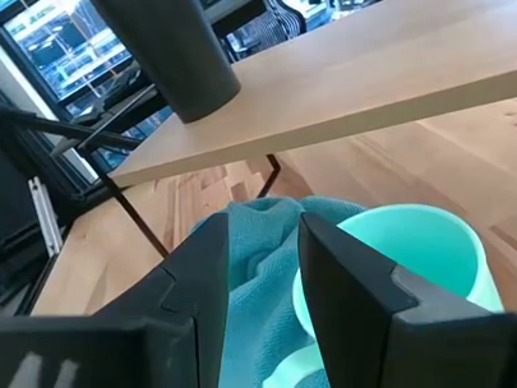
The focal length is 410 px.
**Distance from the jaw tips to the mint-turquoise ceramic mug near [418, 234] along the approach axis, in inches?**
3.7 inches

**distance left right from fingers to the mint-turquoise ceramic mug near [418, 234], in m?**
right: 0.089 meters

